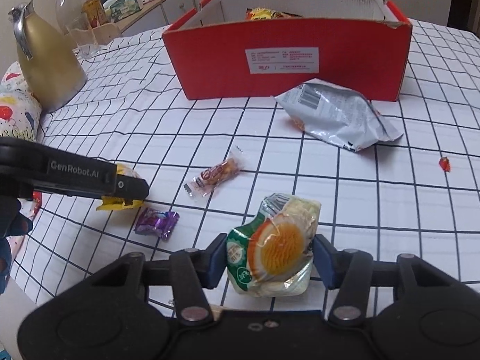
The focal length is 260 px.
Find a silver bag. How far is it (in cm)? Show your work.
Location: (342, 116)
Edges: (329, 144), (348, 88)
Size in the image = √((348 - 329)² + (144 - 88)²) = 59 px
True size ≈ 6.0 cm
Depth = focal length × true size / size in the image = 260 × 6.0 / 59 = 26.4 cm
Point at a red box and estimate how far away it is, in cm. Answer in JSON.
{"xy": [288, 57], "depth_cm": 25.8}
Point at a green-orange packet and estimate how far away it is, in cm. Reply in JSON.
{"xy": [277, 246], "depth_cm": 12.3}
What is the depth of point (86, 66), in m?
0.54
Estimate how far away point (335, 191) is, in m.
0.23
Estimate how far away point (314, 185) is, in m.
0.23
